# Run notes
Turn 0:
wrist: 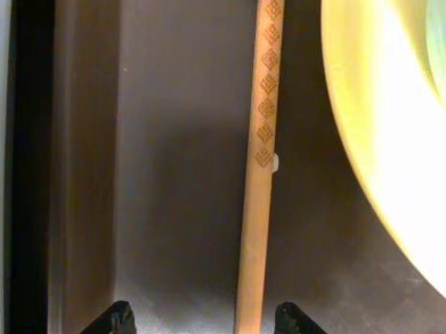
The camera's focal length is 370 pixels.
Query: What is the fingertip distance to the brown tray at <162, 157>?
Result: 48 millimeters.
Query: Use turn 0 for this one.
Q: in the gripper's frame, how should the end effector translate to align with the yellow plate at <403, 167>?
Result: 55 millimeters to the right / 35 millimeters up.
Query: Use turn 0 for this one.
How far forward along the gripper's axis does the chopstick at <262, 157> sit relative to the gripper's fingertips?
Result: 30 millimeters.
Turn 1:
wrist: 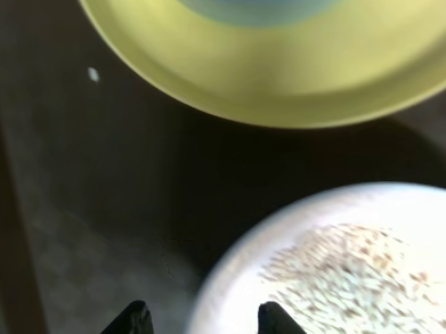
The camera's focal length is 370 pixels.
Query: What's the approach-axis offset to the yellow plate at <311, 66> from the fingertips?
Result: 80 millimeters.
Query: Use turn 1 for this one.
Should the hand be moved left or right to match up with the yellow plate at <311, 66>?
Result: Right.
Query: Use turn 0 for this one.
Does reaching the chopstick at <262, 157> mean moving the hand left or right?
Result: Right.
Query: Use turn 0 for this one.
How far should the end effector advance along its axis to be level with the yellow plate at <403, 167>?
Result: 20 millimeters.
